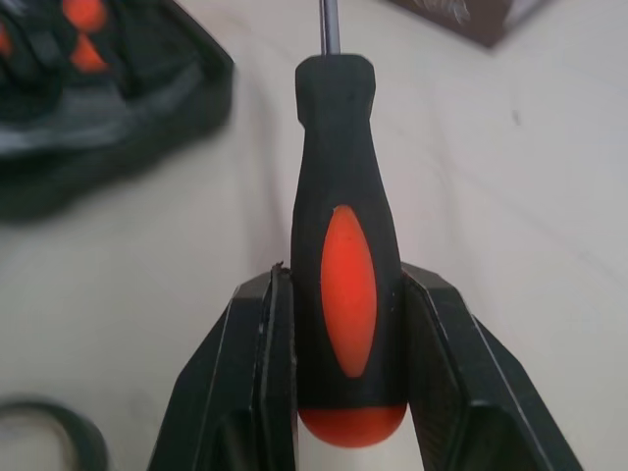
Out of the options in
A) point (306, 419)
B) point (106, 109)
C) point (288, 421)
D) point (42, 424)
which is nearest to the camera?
point (288, 421)

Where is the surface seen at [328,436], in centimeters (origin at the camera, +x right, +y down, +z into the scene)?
(0.3, 4.1, 7.6)

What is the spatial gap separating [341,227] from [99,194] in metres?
0.164

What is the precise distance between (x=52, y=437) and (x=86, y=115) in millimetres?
140

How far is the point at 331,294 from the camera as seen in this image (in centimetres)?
7.7

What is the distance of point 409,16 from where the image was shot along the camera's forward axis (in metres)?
0.337

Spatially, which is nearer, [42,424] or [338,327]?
[338,327]

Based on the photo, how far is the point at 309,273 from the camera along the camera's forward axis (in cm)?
8.1

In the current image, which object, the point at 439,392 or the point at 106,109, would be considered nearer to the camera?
the point at 439,392

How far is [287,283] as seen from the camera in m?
0.079

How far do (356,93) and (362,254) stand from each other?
0.041m

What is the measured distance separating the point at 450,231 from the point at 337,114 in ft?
0.407

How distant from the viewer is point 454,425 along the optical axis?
58 mm

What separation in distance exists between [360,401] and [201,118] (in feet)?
0.574

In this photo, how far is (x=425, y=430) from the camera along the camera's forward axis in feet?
0.227

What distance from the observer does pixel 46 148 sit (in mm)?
176

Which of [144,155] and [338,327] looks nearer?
[338,327]

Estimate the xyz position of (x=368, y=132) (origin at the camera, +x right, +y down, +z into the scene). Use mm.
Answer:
(13, -24, 92)

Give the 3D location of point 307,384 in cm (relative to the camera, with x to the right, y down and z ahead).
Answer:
(-0.1, 3.0, 7.7)

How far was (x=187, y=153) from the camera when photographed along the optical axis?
0.219m

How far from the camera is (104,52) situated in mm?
204

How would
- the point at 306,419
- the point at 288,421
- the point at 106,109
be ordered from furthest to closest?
the point at 106,109 → the point at 306,419 → the point at 288,421

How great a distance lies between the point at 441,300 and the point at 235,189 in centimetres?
15.4
